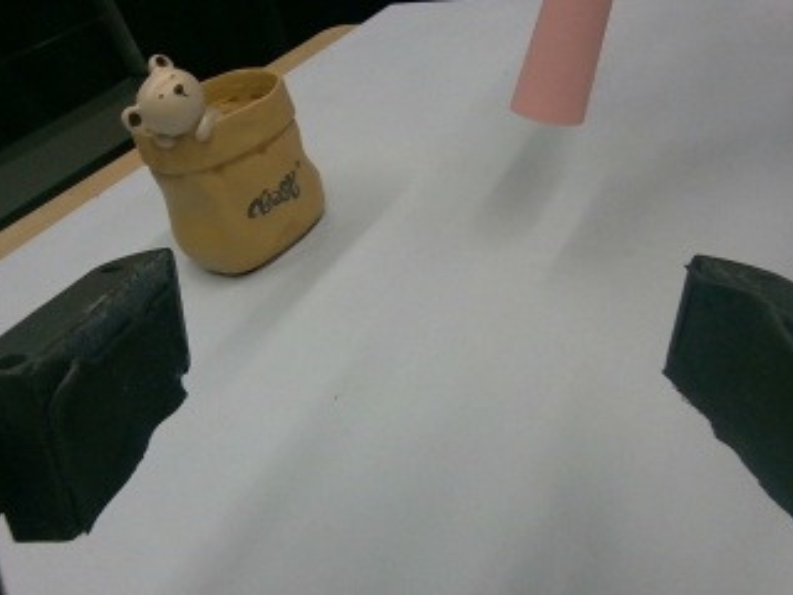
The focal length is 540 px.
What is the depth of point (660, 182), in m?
0.27
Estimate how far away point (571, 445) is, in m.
0.17
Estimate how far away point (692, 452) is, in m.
0.16
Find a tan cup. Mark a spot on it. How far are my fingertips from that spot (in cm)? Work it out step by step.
Where the fingertips would meet: at (437, 307), depth ≈ 11.2 cm
Tan cup: at (236, 179), depth ≈ 25.0 cm
Ahead = object depth − fingertip depth = 25.0 − 11.2 = 13.8 cm
Right of the fingertips ≈ -8.1 cm
Down from the fingertips ≈ -5.7 cm
Distance = √(ahead² + right² + down²) = √(13.8² + (-8.1)² + (-5.7)²) = 17.0 cm
